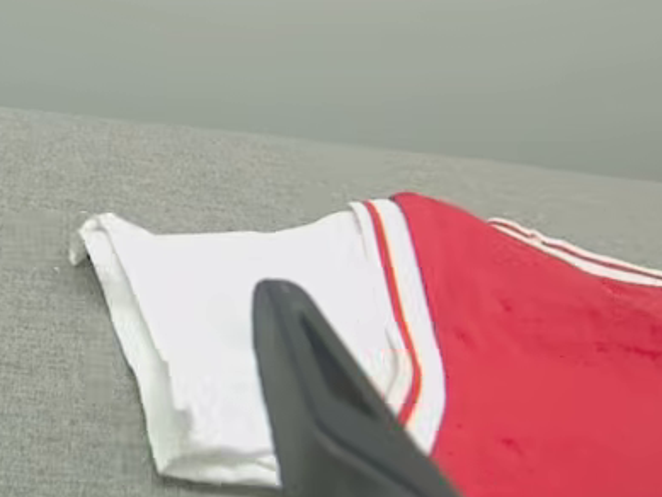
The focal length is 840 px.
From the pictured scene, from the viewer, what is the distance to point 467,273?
0.339m

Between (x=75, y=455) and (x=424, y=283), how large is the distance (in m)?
0.152

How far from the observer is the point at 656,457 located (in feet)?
0.982

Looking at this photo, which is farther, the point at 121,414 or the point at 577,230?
the point at 577,230

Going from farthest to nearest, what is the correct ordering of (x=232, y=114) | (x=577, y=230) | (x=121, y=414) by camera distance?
(x=232, y=114) > (x=577, y=230) > (x=121, y=414)

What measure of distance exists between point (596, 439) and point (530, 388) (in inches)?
0.94

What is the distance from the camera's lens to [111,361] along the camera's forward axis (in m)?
0.253

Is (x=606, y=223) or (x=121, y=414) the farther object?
(x=606, y=223)

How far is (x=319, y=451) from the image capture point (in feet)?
0.278

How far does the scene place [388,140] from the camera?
2.310 feet

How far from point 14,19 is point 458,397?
46.3 centimetres

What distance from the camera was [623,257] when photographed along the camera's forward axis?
0.403m

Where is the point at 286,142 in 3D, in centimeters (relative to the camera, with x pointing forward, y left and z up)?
(43.2, 2.3, 5.4)

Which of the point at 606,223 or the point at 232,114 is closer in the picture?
the point at 606,223

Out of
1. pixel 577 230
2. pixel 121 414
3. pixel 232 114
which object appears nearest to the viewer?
pixel 121 414

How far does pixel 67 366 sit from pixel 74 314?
0.025 metres

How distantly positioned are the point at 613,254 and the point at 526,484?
0.157 meters

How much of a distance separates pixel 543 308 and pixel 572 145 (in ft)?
1.378

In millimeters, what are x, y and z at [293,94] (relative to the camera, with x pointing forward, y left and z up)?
(669, 30, 120)

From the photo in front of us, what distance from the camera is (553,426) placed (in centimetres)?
29.5

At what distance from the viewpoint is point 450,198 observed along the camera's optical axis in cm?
41.8

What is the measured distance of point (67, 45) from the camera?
0.612m

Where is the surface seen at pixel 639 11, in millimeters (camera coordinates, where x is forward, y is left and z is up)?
(675, -206, 167)
